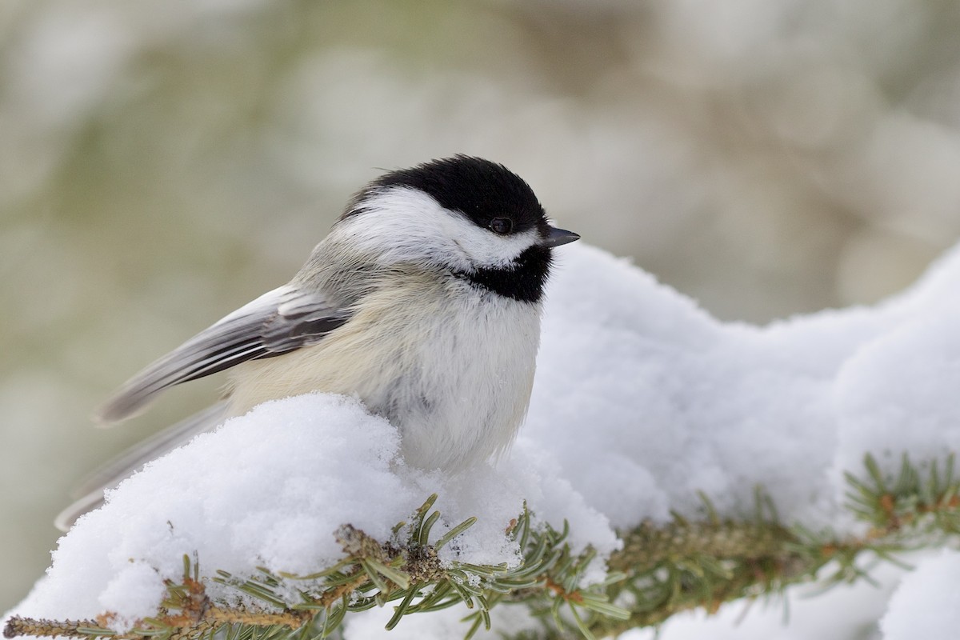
1. Tell me: the bird near [383, 323] or the spot at [642, 373], which is nearer the camera?
the bird near [383, 323]
2. What's the camera depth reading for the spot at [513, 218] in inches?
10.0 in
3. Tell me the distance from the viewpoint to the spot at [809, 442]. In inches, please.
10.2 in
4. Say whether the spot at [485, 465] is located less than 12 in from the camera that shot this. True or false?
true
5. What is the distance between the spot at [485, 465] and the bird near [383, 323], measured point to point in inches?
1.4 in
6. What's the 3D distance the spot at [642, 373] to the spot at [809, 442] in inches?
1.6 in
